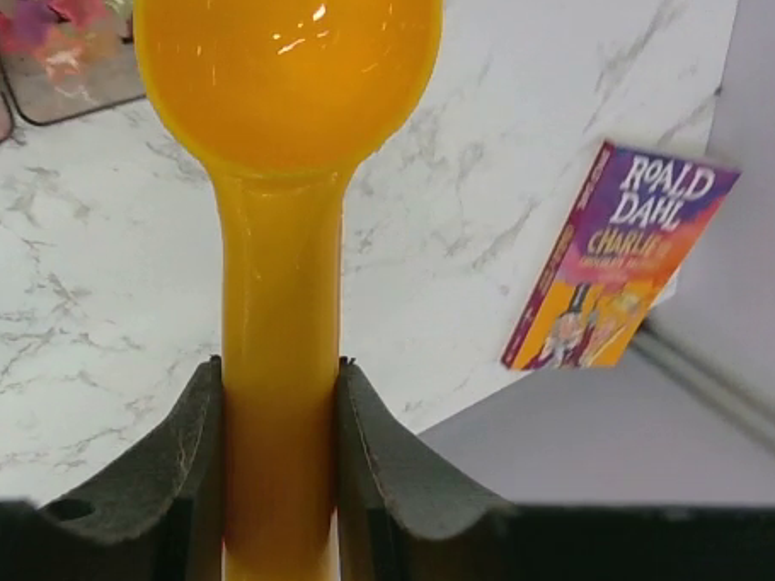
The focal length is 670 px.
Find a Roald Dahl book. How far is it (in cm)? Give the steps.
Position in the image: (646, 205)
Edges: (567, 367), (672, 157)
Size in the image = √((672 − 567)² + (367 − 157)²) = 235 px
Physical size ≈ 19.3 cm
Distance = focal length × physical size / size in the image = 670 × 19.3 / 235 = 55.0 cm
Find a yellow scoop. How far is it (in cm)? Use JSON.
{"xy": [287, 17], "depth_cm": 11.4}
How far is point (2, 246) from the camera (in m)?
0.328
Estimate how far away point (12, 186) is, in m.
0.315
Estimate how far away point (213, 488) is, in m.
0.100
